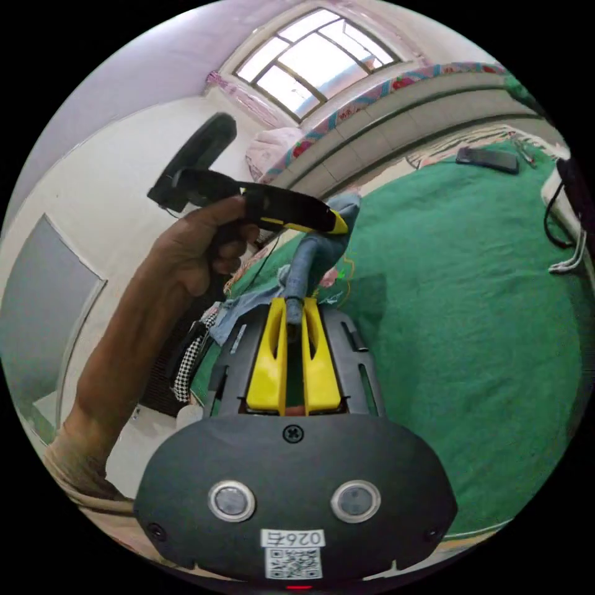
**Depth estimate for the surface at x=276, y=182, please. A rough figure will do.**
Looking through the camera, the surface at x=276, y=182 is about 141 cm away.

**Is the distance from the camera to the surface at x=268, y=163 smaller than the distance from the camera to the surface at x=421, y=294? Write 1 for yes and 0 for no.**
0

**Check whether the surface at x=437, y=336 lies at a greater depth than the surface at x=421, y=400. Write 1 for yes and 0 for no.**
1

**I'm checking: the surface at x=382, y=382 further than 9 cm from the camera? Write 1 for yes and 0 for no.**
1

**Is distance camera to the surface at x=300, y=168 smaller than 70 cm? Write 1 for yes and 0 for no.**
0

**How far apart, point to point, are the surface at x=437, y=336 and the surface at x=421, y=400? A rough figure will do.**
A string stretched from the surface at x=437, y=336 to the surface at x=421, y=400 would measure 9 cm.

